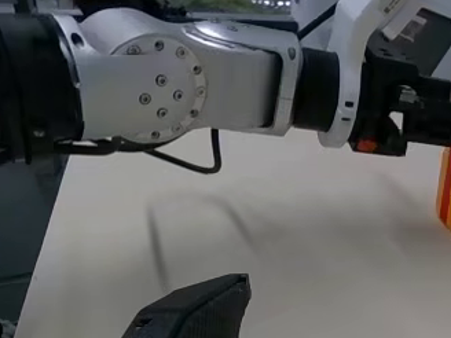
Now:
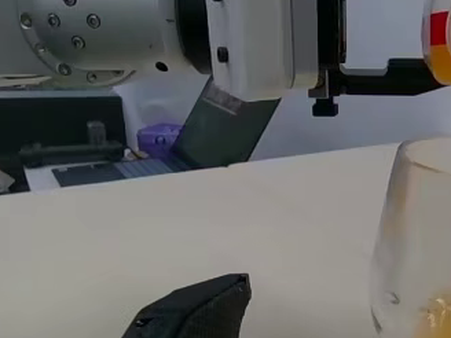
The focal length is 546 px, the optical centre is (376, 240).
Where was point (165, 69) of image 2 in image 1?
moved
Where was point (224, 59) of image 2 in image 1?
moved
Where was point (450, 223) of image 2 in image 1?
out of view
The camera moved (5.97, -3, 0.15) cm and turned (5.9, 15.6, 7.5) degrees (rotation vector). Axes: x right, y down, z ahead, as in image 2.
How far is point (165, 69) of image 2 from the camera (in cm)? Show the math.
Match in image 1: it moved, so can't triangulate
Depth ≈ 25.3 cm
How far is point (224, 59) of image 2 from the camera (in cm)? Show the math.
Match in image 1: it moved, so can't triangulate
Depth ≈ 21.3 cm
